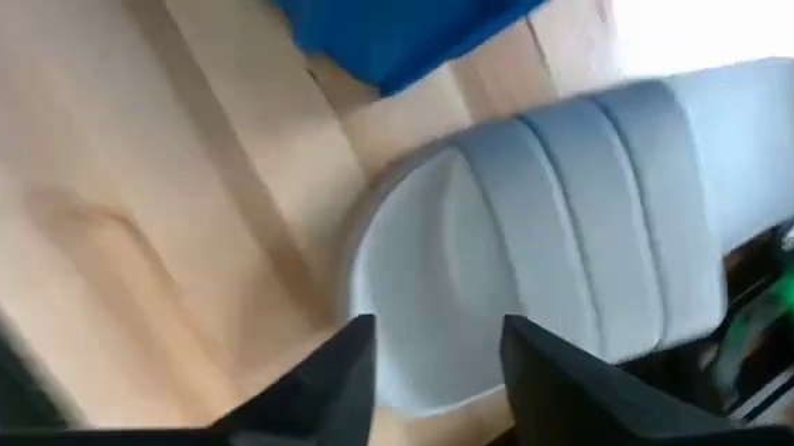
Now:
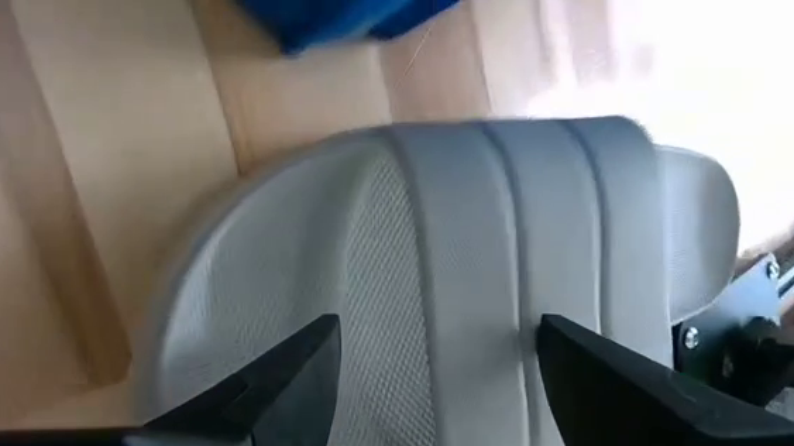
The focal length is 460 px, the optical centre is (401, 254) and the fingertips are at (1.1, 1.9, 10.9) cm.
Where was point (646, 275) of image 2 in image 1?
[691, 213]
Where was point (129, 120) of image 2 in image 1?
[299, 170]
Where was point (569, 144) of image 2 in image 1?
[597, 116]
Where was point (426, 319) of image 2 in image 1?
[511, 276]
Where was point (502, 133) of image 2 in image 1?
[540, 123]
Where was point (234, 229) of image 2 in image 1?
[376, 230]
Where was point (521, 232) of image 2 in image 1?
[567, 197]
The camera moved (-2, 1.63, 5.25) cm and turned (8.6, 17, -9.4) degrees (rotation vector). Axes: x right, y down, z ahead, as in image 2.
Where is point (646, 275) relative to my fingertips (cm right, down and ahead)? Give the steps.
Match in image 1: (691, 213)
Lens distortion: small
Without the rotation = (691, 213) rotated by (-8.6, -17, 9.4) degrees = (524, 315)
Disparity in x = 524 - 646 = -122 px
Pixels from centre = 524 - 401 = 123 px
Depth = (focal length * move right - pixels from centre * move ahead) / disparity = (460 * (-2) - 123 * 5.25) / (-122) = (-920 - 645.75) / (-122) = -1565.75 / (-122) = 12.8 cm
Right of the camera = (x - centre x) * depth / focal length = (646 - 401) * 12.8 / 460 = 6.8 cm
Down from the camera = (y - centre y) * depth / focal length = (275 - 254) * 12.8 / 460 = 0.6 cm
Offset = (right, down, depth) - fingertips = (6.8, 0.6, 12.8) - (1.1, 1.9, 10.9) = (5.7, -1.3, 1.9) cm
Is that point where the fingertips would close? no
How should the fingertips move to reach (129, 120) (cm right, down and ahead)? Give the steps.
Match in image 1: (299, 170)
Lens distortion: small
Without the rotation = (299, 170) rotated by (-8.6, -17, 9.4) degrees = (157, 206)
Disparity in y = 206 - 120 = 86 px
Pixels from centre = 206 - 254 = -48 px
Depth = (focal length * move down - pixels from centre * move ahead) / disparity = (460 * 1.63 - (-48) * 5.25) / 86 = (749.8 - (-252)) / 86 = 1001.8 / 86 = 11.6 cm
Right of the camera = (x - centre x) * depth / focal length = (129 - 401) * 11.6 / 460 = -6.9 cm
Down from the camera = (y - centre y) * depth / focal length = (120 - 254) * 11.6 / 460 = -3.4 cm
Offset = (right, down, depth) - fingertips = (-6.9, -3.4, 11.6) - (1.1, 1.9, 10.9) = (-8.0, -5.3, 0.7) cm
Is that point where the fingertips would close? no
